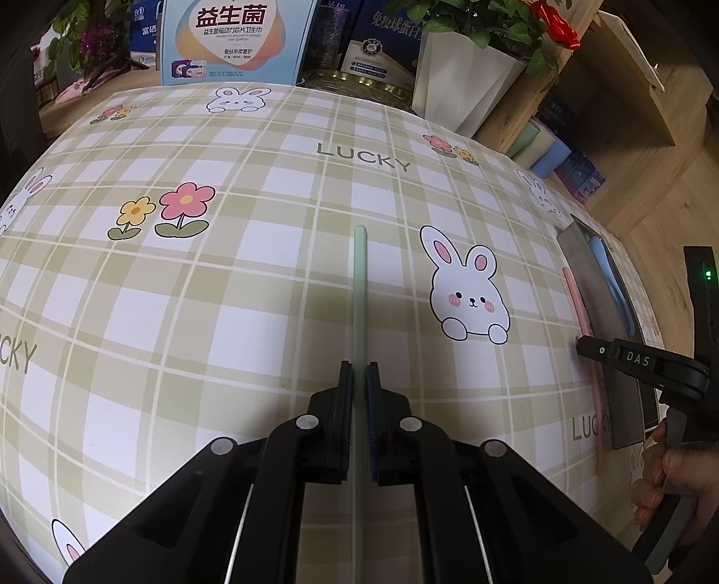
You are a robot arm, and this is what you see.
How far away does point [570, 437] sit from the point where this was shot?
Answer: 14.8 cm
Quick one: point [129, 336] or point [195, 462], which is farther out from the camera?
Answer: point [129, 336]
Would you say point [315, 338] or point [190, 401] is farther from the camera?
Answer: point [315, 338]
